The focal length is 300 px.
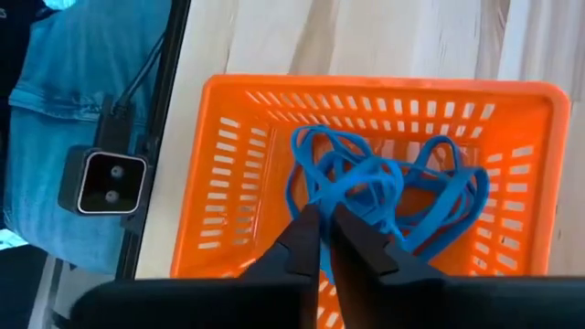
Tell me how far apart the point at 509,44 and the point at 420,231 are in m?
0.109

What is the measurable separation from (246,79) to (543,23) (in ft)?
0.494

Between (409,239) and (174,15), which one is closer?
(409,239)

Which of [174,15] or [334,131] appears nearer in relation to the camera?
[334,131]

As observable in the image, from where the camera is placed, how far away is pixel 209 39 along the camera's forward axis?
0.759ft

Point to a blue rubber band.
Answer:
(314, 194)

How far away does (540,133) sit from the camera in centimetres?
10.0

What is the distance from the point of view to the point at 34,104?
1.316ft

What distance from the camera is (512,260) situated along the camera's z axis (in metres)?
0.107

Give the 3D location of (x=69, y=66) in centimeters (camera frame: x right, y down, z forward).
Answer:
(-32.3, -13.9, 41.6)

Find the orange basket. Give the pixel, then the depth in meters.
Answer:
(366,87), 0.123 meters

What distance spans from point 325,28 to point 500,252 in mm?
158

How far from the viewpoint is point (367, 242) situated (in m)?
0.072

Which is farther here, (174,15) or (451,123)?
(174,15)

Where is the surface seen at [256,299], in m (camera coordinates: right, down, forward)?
(-0.005, 0.015, 0.034)

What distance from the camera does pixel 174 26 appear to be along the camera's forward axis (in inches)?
9.79

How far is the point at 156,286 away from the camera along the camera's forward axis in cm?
3.3

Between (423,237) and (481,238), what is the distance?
0.031m

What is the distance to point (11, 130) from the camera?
39.7 centimetres
